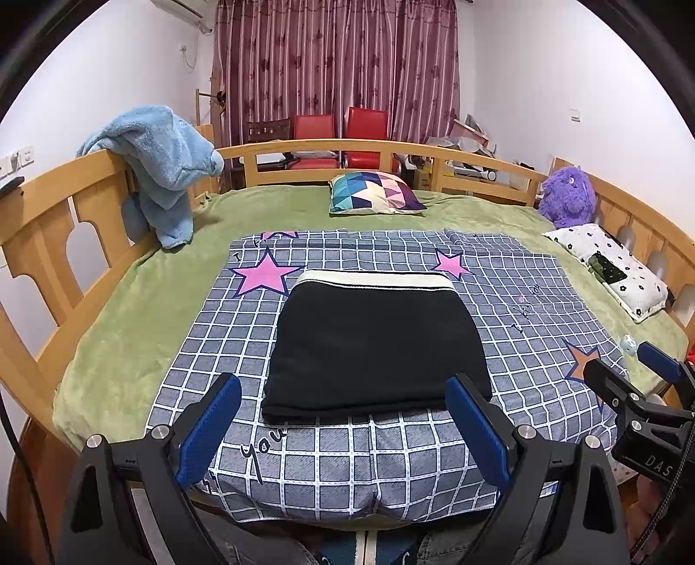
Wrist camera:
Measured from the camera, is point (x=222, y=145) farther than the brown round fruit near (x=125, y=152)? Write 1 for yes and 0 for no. I don't see a brown round fruit.
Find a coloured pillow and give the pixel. (x=373, y=193)
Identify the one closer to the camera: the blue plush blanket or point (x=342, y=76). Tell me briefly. It looks like the blue plush blanket is nearer.
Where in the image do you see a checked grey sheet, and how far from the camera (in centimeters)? (x=542, y=313), 52.7 centimeters
